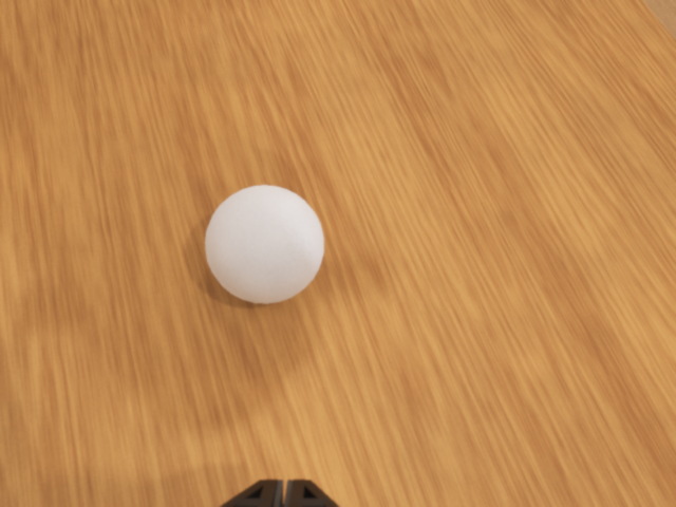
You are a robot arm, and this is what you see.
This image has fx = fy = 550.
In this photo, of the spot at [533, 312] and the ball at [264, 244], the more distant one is the spot at [533, 312].
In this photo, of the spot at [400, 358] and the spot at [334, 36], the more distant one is the spot at [334, 36].
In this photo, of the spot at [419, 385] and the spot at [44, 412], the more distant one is the spot at [419, 385].
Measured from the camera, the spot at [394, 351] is 203 millimeters away.
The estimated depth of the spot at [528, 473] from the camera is 191 millimeters.
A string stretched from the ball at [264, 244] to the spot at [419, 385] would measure 78 millimeters.
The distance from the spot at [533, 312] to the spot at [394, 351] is 62 millimeters.
